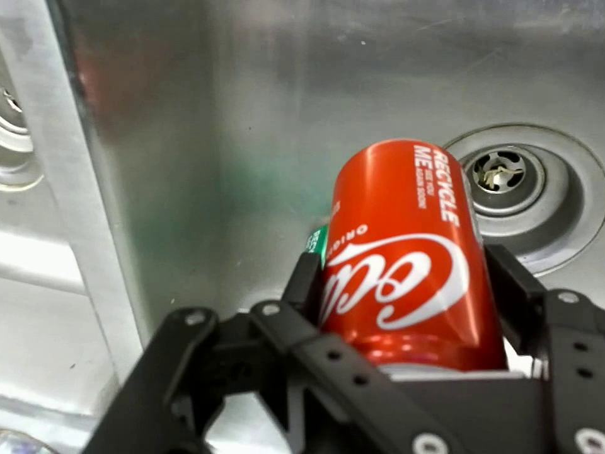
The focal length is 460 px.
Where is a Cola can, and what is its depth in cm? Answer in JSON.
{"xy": [407, 306], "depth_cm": 12.3}
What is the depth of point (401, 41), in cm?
23.7
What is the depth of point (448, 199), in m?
0.150
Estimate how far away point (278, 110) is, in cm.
26.7
